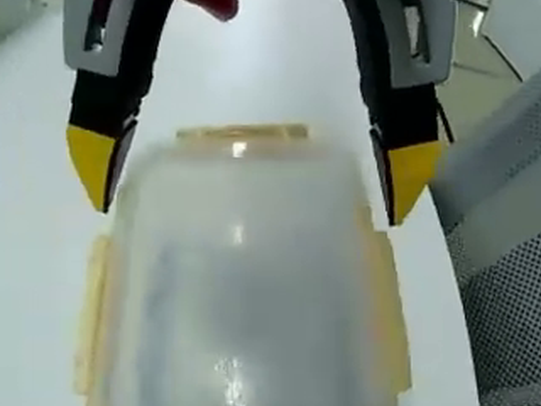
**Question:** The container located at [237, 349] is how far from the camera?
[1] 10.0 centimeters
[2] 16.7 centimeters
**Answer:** 2

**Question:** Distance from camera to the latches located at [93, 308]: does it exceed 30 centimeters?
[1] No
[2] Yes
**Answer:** 1

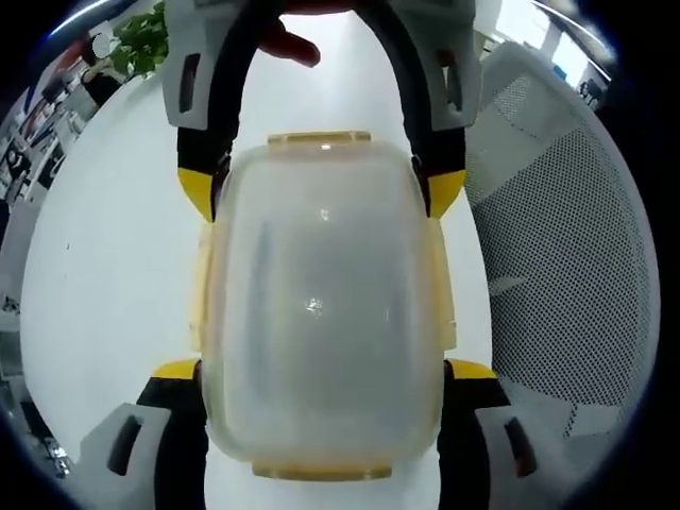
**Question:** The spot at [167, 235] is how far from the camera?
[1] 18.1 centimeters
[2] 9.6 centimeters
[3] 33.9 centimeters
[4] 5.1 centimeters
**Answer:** 1

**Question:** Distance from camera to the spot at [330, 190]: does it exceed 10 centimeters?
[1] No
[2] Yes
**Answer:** 2

